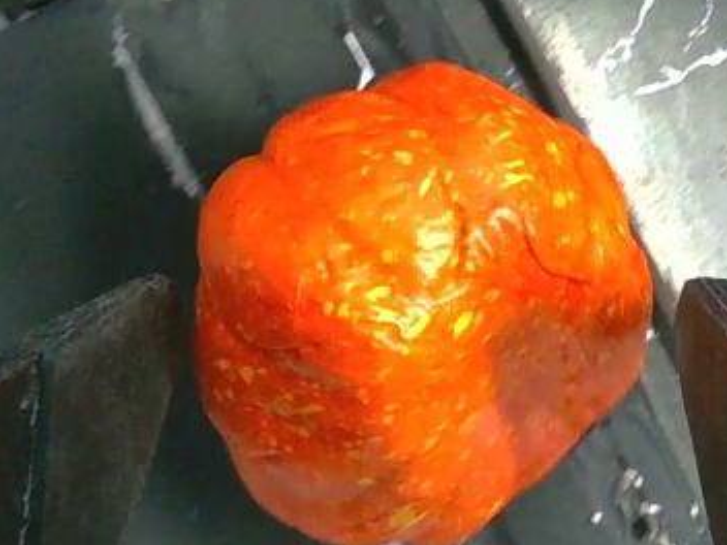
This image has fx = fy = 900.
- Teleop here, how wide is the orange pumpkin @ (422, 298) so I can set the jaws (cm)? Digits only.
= 7.5
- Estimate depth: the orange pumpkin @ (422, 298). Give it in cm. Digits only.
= 12.5
